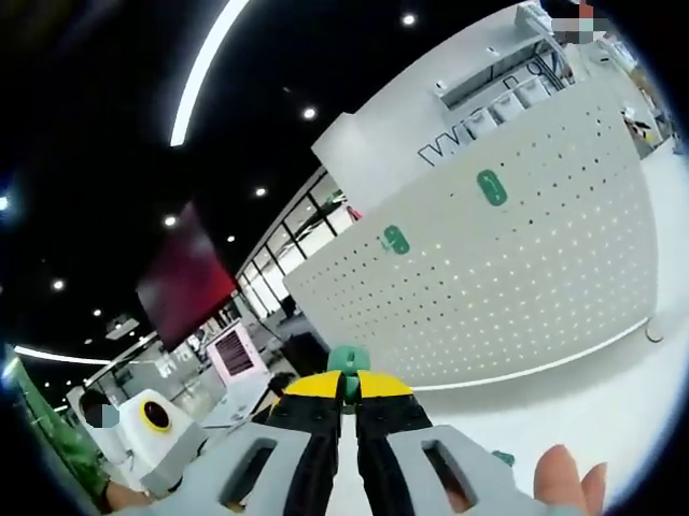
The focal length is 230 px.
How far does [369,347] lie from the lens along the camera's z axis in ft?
1.523

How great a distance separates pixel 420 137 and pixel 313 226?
8.954 ft

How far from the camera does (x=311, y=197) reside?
13.488 ft

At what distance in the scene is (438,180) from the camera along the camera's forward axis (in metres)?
0.252

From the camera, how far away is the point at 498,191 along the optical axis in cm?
21.6

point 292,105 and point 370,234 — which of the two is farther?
point 292,105

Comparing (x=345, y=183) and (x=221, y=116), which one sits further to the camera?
(x=345, y=183)

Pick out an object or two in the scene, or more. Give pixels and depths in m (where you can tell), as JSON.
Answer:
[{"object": "green hook assembly", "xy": [348, 360], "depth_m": 0.125}, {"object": "white table", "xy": [581, 414]}]

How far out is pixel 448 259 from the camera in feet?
0.954

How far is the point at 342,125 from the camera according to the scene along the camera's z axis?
8.460 ft

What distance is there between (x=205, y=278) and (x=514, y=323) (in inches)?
31.20

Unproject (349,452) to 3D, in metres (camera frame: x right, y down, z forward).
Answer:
(0.002, 0.389, 0.357)

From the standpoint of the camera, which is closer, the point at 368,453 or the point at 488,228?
the point at 368,453

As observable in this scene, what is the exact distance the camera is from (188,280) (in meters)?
0.640

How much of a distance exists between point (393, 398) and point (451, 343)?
1.047 feet

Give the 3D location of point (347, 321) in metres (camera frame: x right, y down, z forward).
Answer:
(-0.002, 0.117, 0.467)

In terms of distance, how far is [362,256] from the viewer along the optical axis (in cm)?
37.0

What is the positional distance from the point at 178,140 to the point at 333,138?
205.2 cm
